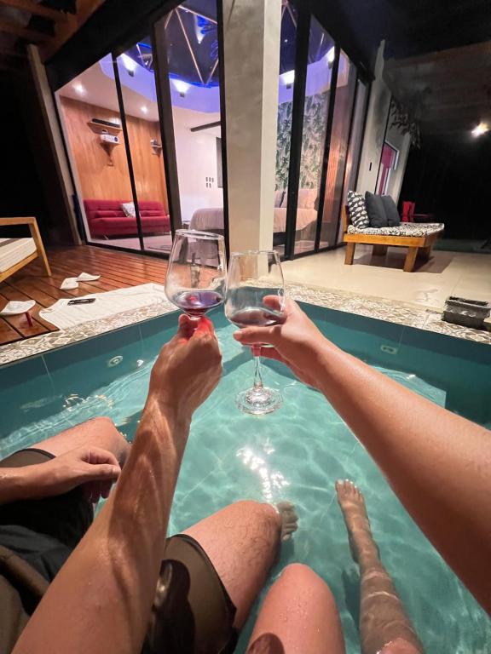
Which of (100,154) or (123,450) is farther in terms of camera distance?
(100,154)

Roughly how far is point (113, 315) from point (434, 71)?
898cm

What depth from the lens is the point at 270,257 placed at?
832 mm

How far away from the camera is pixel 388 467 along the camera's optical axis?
46cm

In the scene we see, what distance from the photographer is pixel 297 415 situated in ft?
5.26

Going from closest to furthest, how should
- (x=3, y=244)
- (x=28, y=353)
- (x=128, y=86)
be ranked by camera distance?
(x=28, y=353), (x=3, y=244), (x=128, y=86)

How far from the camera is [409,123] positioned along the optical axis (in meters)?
7.89

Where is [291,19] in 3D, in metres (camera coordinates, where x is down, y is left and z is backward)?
(-3.91, -0.59, -3.71)

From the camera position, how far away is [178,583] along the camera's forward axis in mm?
569

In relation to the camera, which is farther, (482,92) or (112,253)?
(482,92)

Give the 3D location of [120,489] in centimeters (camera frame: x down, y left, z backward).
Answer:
(23, 17, -41)

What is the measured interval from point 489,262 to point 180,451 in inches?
253

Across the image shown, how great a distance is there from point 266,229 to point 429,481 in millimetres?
3505

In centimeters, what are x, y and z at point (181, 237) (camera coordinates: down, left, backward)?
(-21, 15, -68)

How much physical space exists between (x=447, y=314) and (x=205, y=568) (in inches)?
96.2

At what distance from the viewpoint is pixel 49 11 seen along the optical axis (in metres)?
4.12

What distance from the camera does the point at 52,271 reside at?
12.9 feet

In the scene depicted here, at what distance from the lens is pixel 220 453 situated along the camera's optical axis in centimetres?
139

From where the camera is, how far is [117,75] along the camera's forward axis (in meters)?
4.23

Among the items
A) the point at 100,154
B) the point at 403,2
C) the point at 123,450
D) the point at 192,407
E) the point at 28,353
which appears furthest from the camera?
the point at 100,154

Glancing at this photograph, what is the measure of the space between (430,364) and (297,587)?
5.76 feet

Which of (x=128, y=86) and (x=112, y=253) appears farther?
(x=128, y=86)

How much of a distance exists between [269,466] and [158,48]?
488 centimetres
